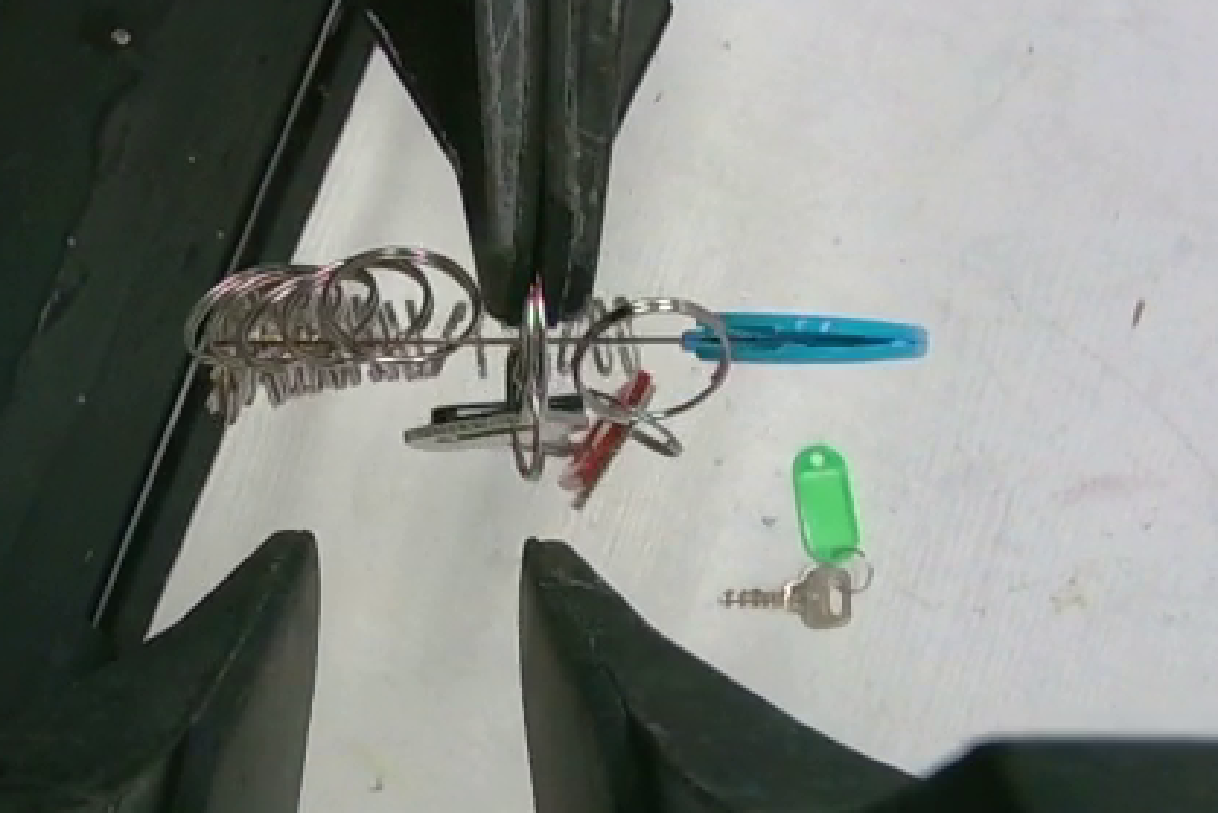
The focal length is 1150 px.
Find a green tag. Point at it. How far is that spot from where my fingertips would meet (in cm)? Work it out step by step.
Where the fingertips would meet: pixel (416, 569), depth ≈ 14.9 cm
Green tag: pixel (826, 493), depth ≈ 47.1 cm
Ahead = object depth - fingertip depth = 47.1 - 14.9 = 32.2 cm
Right of the fingertips ≈ 16.2 cm
Down from the fingertips ≈ 1.0 cm
Straight-line distance = sqrt(ahead^2 + right^2 + down^2) = sqrt(32.2^2 + 16.2^2 + 1.0^2) = 36.1 cm
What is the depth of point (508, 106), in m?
0.135
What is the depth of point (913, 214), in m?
0.489
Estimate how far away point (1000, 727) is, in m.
0.461
